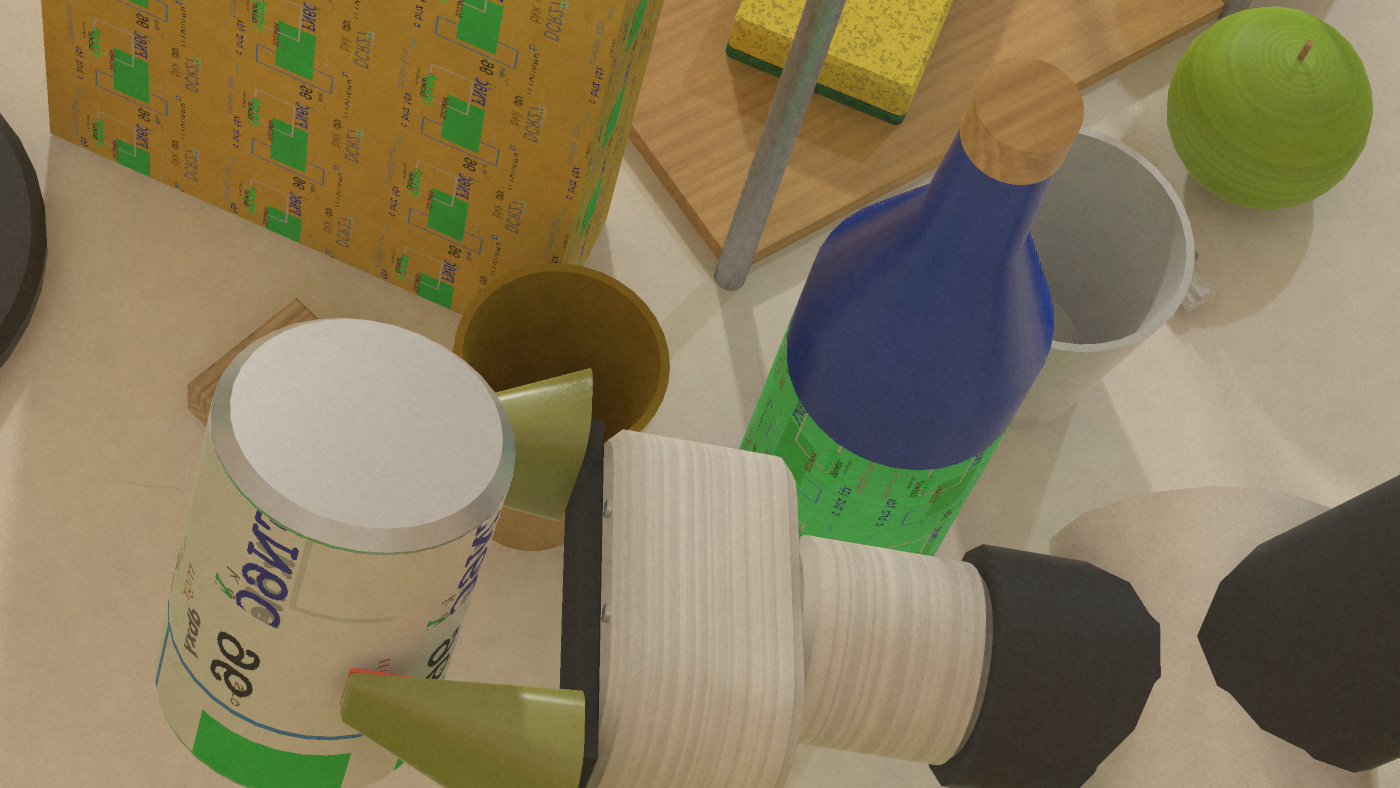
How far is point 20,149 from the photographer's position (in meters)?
1.061

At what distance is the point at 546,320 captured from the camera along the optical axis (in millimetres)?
1000

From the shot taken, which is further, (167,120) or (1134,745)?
(167,120)

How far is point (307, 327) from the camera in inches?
28.51

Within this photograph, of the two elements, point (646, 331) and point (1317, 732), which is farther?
point (646, 331)

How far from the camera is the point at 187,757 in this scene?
38.86 inches

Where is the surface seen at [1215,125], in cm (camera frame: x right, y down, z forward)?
(19.2, -10.0, 110.3)

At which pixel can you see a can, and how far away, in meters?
[326, 545], 0.687 meters

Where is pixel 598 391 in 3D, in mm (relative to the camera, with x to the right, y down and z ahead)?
(-35, -1, 1023)

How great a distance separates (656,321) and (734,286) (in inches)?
4.99

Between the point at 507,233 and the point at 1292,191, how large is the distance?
304mm

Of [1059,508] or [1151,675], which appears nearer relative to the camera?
[1151,675]

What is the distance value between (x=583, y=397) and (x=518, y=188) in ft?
0.718

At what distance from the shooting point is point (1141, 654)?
2.493ft

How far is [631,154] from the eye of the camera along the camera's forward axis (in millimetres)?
1118

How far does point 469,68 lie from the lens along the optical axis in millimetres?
938

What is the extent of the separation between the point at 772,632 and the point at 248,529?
0.134 meters

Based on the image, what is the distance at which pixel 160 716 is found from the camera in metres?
0.992
